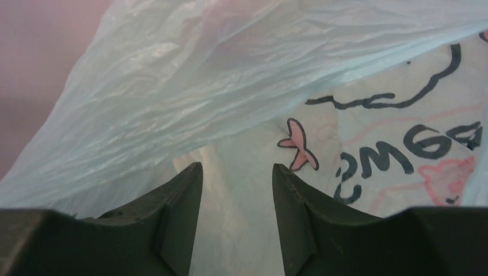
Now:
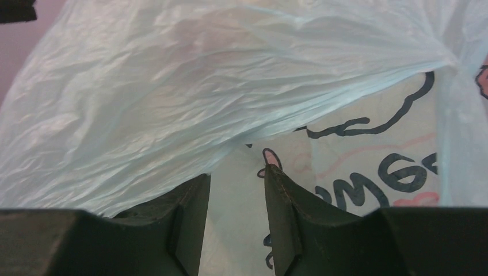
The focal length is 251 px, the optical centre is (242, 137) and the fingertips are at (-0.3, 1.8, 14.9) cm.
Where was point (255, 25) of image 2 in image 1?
out of view
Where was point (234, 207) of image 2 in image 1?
[253, 174]
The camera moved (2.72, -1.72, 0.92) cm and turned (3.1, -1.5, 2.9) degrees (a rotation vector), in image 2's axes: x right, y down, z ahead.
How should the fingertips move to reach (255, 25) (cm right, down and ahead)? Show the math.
Match in image 1: out of view, so can't triangulate
Depth by eye: about 18.9 cm
Right of the camera = (x - centre x) * depth / focal length = (255 - 242) * 18.9 / 251 = 1.0 cm
Down from the camera = (y - centre y) * depth / focal length = (25 - 137) * 18.9 / 251 = -8.4 cm
From the fingertips = (right, down, depth) - fingertips = (1.0, -8.4, 18.9) - (-0.3, 1.8, 14.9) = (1.3, -10.2, 4.0) cm
Between the fingers? no
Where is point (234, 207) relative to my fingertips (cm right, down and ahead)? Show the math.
Match in image 1: (253, 174)
Lens distortion: small
Corrected for the turn = (253, 174) rotated by (-3.1, 1.5, -2.9) degrees = (262, 187)
Parallax in x = 262 - 234 = 28 px
Pixels from centre = 262 - 242 = 20 px
Depth = (focal length * move right - pixels from centre * move ahead) / parallax = (251 * 2.72 - 20 * 0.92) / 28 = (682.72 - 18.4) / 28 = 664.32 / 28 = 23.7 cm
Right of the camera = (x - centre x) * depth / focal length = (234 - 242) * 23.7 / 251 = -0.8 cm
Down from the camera = (y - centre y) * depth / focal length = (207 - 137) * 23.7 / 251 = 6.6 cm
From the fingertips = (right, down, depth) - fingertips = (-0.8, 6.6, 23.7) - (-0.3, 1.8, 14.9) = (-0.5, 4.8, 8.8) cm
Between the fingers? no
